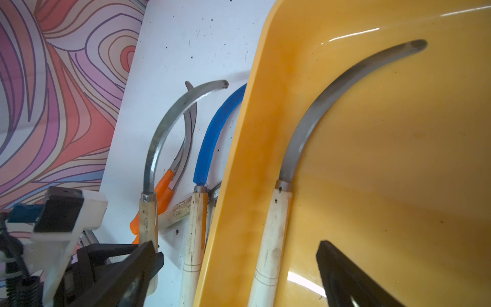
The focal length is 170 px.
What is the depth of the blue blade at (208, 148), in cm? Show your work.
Physical size ≈ 13.5 cm
Opposite edges: (194, 182), (234, 91)
Size in the image = √((234 − 194)² + (182 − 91)²) = 99 px
Depth = focal length × physical size / size in the image = 170 × 13.5 / 99 = 23.2 cm
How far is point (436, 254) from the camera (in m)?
0.120
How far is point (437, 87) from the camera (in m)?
0.132
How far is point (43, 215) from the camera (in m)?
0.146
